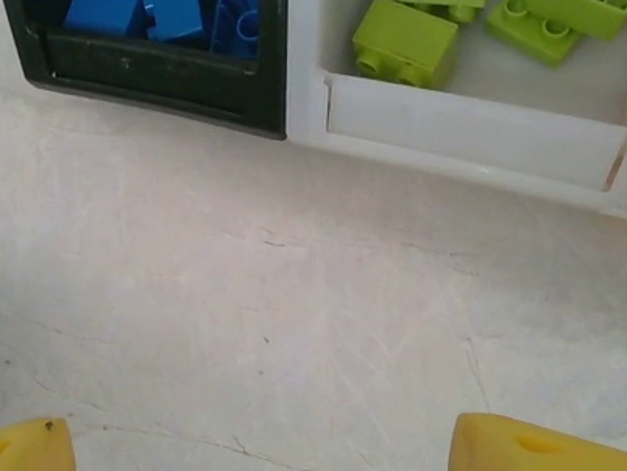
Which half of the picture (right or left) would you mask so that the small blue plastic brick at <99, 11> stays visible? Right
Compared with panning right, does panning the camera left carry more or less chance of the small blue plastic brick at <99, 11> blocking the middle of the view? More
